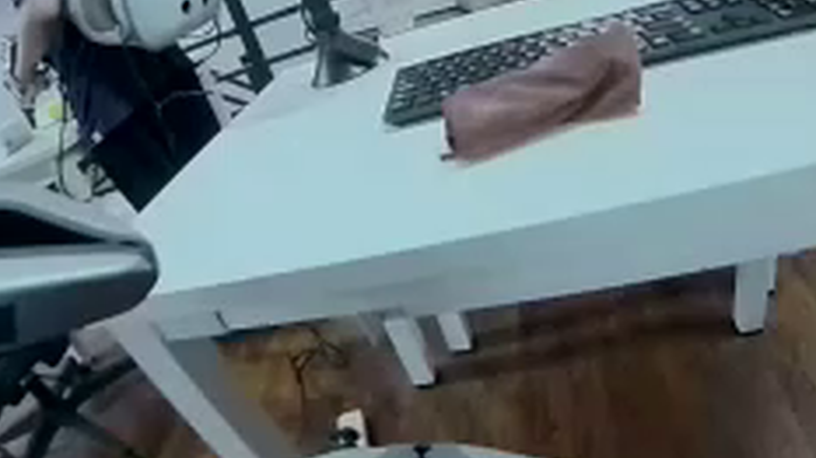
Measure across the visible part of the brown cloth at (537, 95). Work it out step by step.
Actual size ≈ 14.3 cm
Edge pixels: (445, 123), (639, 64)
Size in the image = √((639 - 445)² + (123 - 64)²) = 203 px
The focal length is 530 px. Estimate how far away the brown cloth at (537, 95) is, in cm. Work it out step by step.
Depth = focal length × actual size / size in the image = 530 × 14.3 / 203 = 37.3 cm
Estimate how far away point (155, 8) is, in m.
1.048
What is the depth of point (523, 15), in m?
0.689
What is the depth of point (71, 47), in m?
1.109
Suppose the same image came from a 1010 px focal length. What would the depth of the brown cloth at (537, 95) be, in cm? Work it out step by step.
Depth = focal length × actual size / size in the image = 1010 × 14.3 / 203 = 71.1 cm
